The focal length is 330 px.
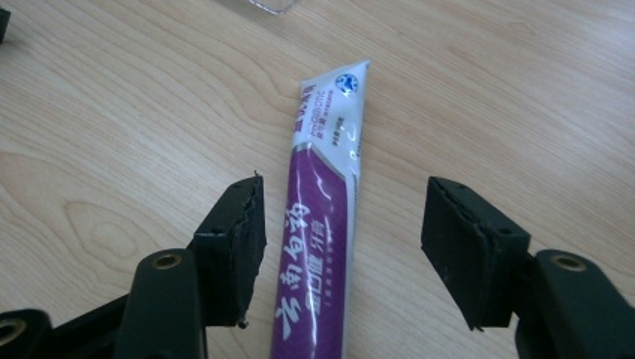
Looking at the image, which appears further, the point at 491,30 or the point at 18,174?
the point at 491,30

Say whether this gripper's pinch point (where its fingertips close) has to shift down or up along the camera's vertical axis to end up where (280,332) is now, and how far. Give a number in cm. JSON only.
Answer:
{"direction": "down", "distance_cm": 5.3}

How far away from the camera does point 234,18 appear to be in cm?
22.6

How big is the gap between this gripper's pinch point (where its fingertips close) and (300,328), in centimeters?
5.4

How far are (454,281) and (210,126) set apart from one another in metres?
0.153

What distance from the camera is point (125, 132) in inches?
7.07

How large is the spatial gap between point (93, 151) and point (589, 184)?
0.283 meters

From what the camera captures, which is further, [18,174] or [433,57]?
[433,57]

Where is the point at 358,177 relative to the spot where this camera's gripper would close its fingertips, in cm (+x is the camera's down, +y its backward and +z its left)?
(-0.8, -5.8, -1.3)

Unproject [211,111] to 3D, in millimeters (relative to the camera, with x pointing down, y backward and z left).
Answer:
(-40, -190, 61)

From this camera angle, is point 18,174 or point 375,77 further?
point 375,77

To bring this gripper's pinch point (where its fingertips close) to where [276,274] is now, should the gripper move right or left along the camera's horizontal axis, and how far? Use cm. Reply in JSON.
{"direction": "left", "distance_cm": 2.8}

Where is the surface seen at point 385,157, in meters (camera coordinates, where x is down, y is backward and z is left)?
(-0.012, -0.188, -0.040)

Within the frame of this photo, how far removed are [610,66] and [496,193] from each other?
15.8 centimetres

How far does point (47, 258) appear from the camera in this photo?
5.83 inches

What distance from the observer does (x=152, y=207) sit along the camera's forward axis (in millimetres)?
162

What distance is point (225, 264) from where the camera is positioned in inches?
2.69

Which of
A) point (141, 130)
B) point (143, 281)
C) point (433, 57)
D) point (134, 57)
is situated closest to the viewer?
point (143, 281)

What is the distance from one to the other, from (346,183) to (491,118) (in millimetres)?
116

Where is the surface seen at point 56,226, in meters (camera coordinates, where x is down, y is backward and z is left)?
(0.023, -0.154, 0.124)

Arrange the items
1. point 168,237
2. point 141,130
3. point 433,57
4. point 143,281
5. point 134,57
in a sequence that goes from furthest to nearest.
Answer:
point 433,57 → point 134,57 → point 141,130 → point 168,237 → point 143,281

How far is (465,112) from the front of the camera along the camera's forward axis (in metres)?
0.208

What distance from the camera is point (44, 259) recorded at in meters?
0.147

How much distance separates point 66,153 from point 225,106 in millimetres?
86

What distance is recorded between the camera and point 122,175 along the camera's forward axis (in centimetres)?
16.8

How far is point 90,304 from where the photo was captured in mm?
141
